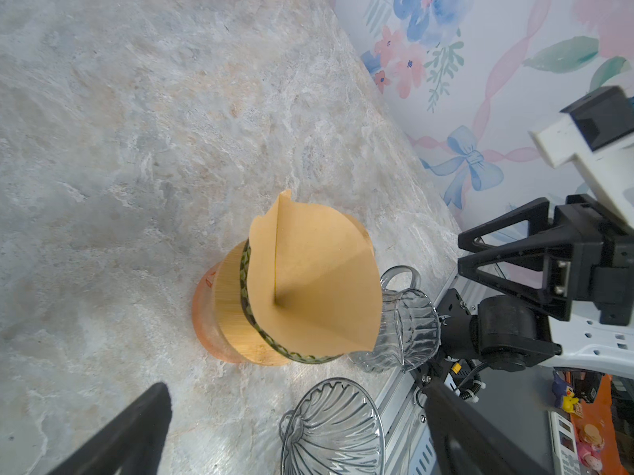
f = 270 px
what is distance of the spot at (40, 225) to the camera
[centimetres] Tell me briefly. From the viewpoint of this photo, the spot at (40, 225) is 22.1cm away.
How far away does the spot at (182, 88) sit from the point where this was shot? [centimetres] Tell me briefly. From the viewpoint of this photo, the spot at (182, 88) is 34.1cm away.
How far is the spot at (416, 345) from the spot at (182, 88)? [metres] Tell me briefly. The actual distance between the spot at (416, 345) and the spot at (182, 88) is close to 0.421m.
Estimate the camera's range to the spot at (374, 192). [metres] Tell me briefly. The spot at (374, 192) appears at a camera distance of 0.499m.
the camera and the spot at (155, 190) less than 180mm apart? No
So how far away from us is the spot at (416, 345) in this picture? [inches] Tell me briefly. Measured from the camera, the spot at (416, 345) is 12.7in away.
